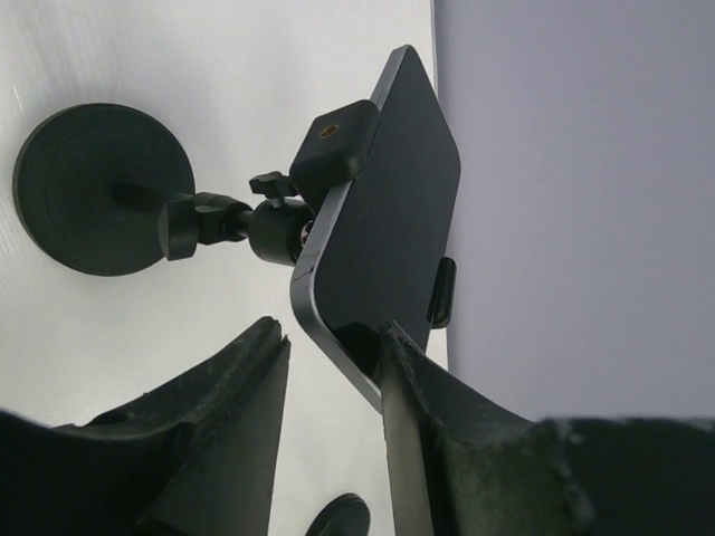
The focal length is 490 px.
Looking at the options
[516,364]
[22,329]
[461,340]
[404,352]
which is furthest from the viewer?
[461,340]

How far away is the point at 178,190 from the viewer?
1.119 ft

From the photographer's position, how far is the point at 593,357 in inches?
22.58

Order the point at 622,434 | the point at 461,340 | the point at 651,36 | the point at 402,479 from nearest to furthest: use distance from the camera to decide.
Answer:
the point at 622,434 < the point at 402,479 < the point at 651,36 < the point at 461,340

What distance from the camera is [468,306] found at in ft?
2.205

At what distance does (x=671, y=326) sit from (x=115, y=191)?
0.526m

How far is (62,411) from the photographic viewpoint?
0.325 m

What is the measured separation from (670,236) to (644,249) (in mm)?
28

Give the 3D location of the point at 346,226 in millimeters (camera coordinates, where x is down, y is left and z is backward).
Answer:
(-12, 3, -140)

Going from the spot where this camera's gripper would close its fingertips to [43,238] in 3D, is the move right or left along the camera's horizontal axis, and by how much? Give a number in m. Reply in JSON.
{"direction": "left", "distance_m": 0.182}

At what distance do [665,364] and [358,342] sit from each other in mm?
510

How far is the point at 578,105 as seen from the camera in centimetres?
48.2

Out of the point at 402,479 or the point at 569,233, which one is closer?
the point at 402,479

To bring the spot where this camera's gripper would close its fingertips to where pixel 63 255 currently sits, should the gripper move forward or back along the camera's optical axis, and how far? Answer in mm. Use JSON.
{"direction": "forward", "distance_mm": 147}

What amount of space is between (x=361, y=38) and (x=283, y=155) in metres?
0.144

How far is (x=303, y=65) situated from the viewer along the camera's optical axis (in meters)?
0.417

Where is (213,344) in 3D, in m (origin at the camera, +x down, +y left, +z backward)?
(0.065, 0.122, -0.406)

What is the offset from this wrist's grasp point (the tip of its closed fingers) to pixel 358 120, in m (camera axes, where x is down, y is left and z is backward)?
(-0.065, -0.008, -0.005)

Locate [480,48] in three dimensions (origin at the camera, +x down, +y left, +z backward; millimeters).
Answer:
(-236, -132, -524)

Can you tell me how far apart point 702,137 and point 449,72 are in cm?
26.1

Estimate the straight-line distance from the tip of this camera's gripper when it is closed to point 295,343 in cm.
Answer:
33.7

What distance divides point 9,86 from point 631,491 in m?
0.342

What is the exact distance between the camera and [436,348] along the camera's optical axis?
68.4 cm

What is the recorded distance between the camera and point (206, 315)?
0.394 meters

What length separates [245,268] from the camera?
0.414m

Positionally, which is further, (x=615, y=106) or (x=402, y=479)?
(x=615, y=106)

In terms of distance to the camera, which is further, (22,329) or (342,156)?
(22,329)
